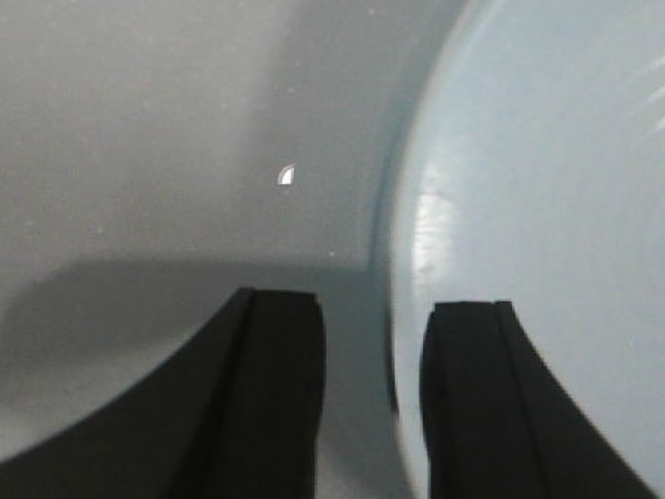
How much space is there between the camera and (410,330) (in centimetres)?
14.9

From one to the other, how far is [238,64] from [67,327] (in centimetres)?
5.1

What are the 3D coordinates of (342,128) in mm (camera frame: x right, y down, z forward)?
(2, -22, 133)

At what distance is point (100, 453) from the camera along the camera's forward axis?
7.4 centimetres

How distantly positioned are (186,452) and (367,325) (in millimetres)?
75

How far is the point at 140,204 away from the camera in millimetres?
123

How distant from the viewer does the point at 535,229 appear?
155mm

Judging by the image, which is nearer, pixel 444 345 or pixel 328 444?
pixel 444 345

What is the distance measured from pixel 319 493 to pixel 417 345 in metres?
0.035

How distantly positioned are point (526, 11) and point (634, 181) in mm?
50

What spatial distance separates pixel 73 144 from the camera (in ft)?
0.384

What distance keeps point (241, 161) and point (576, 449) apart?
0.074 meters

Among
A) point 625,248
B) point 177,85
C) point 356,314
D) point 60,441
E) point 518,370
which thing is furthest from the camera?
point 625,248

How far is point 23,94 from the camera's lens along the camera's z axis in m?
0.112

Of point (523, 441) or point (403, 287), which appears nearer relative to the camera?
point (523, 441)

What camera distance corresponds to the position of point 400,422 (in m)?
0.155

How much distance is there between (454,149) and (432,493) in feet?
0.232

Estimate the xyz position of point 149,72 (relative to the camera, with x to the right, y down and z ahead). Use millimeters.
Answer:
(-29, -29, 118)

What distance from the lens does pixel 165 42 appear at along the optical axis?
118mm

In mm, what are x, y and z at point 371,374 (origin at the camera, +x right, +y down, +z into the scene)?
(8, 25, 150)

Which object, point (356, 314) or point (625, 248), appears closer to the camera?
point (356, 314)

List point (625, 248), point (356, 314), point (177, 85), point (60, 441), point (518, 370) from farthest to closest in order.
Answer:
point (625, 248), point (356, 314), point (177, 85), point (518, 370), point (60, 441)

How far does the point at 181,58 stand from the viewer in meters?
0.120
